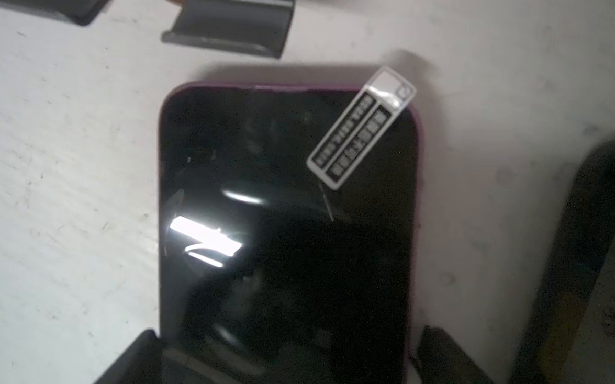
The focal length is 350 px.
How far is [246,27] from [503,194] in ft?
0.243

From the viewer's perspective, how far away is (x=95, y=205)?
0.380 ft

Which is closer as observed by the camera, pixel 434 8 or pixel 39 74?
pixel 434 8

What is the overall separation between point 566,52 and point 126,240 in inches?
5.27

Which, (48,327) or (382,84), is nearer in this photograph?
(382,84)

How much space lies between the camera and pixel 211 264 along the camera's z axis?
0.099 metres

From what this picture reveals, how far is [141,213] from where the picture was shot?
11.3cm

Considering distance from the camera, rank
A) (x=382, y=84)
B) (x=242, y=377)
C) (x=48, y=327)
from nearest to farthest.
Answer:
(x=382, y=84), (x=242, y=377), (x=48, y=327)

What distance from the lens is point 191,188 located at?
97 millimetres

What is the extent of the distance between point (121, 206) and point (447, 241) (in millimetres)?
100

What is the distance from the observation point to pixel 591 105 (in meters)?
0.085

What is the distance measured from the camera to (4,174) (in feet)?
0.395

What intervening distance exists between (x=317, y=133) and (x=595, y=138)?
66 millimetres

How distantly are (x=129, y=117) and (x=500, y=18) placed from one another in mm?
108

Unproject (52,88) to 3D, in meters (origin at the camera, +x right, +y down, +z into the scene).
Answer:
(-0.085, -0.032, 0.110)

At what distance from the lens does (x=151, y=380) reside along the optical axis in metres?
0.093

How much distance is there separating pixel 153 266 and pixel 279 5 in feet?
0.286

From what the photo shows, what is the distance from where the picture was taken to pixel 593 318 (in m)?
0.089

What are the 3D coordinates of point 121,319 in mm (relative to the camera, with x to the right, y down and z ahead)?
(-63, 39, 122)

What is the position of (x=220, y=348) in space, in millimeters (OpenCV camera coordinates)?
(-25, 40, 103)

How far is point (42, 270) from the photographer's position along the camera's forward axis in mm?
125

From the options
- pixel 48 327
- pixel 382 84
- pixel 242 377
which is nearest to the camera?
pixel 382 84
